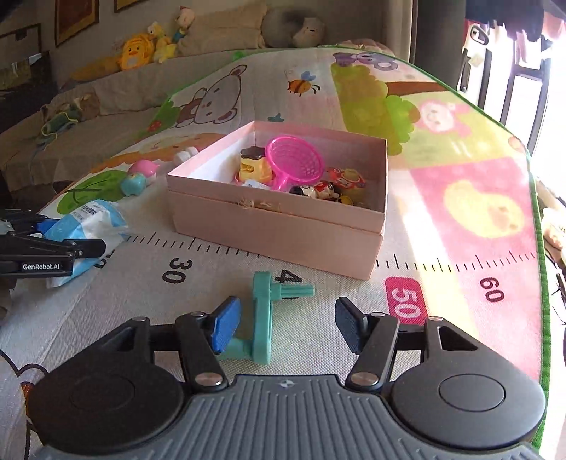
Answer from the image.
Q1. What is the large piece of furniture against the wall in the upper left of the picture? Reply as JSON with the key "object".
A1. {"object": "sofa"}

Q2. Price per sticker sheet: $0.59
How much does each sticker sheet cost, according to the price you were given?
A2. Each sticker sheet costs $0.59.

Q3. am i right that the teal crank-shaped toy seen at (264, 318) is further from camera than the pack seen at (88, 219)
(Y/N)
A3. N

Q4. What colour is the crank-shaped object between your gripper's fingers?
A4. Teal green

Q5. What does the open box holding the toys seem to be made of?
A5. It seems to be made of cardboard.

